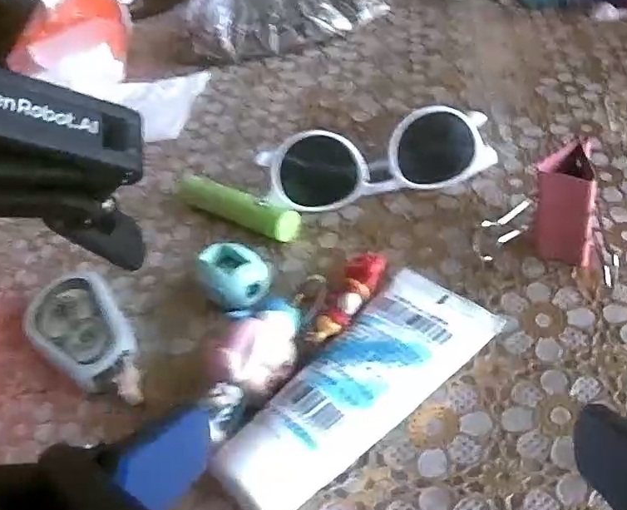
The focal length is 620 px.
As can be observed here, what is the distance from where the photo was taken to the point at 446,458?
21.2 centimetres

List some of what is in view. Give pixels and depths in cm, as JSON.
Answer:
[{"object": "green tube", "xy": [239, 207], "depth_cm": 32.1}, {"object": "white tube", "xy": [354, 383], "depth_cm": 21.5}]

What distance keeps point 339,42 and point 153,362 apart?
298mm

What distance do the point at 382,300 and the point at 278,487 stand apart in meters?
0.092

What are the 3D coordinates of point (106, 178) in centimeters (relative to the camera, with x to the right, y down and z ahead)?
(-5.3, -1.9, 15.0)

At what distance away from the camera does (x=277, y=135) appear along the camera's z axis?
38.7 cm

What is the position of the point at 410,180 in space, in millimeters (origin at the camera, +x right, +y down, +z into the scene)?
(49, -38, 315)

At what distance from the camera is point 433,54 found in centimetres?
42.2

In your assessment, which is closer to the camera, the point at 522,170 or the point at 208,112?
the point at 522,170

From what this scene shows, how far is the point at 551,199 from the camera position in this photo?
0.797 ft

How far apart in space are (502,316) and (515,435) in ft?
0.185

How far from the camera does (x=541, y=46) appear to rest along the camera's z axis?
0.403 metres

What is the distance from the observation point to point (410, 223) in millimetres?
304

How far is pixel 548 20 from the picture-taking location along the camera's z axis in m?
0.431

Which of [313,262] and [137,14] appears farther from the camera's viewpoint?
[137,14]

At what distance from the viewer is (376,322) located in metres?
0.237

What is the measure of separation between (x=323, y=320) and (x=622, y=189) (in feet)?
0.558

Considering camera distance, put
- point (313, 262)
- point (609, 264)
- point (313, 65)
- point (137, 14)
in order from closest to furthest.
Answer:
point (609, 264) < point (313, 262) < point (313, 65) < point (137, 14)
